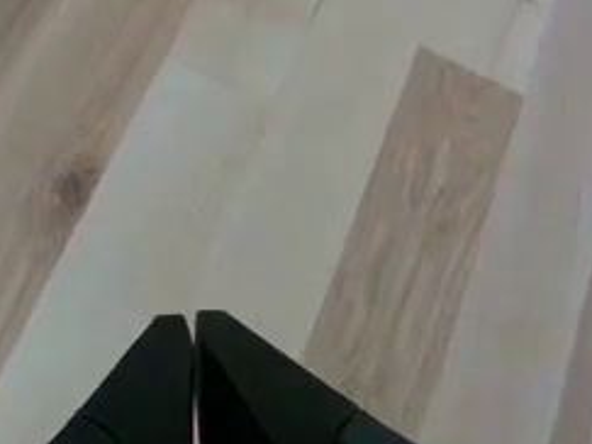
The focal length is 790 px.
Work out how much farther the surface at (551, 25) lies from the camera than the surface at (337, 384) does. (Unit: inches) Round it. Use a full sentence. The depth of the surface at (551, 25) minus the depth of the surface at (337, 384) comes out to 3 in.
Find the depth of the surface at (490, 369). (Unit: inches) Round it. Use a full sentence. From where the picture was taken, the surface at (490, 369) is about 12 in away.
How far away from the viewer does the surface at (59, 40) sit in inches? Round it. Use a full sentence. The depth at the surface at (59, 40) is 11 in.
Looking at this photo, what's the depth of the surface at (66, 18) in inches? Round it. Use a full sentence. The surface at (66, 18) appears at a camera distance of 11 in.
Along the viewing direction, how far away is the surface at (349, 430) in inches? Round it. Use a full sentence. The distance between the lens and the surface at (349, 430) is 3 in.
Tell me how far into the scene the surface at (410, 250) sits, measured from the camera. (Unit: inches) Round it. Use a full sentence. Measured from the camera, the surface at (410, 250) is 12 in away.
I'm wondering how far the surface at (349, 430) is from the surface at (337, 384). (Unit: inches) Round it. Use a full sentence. The estimated distance from the surface at (349, 430) to the surface at (337, 384) is 8 in.
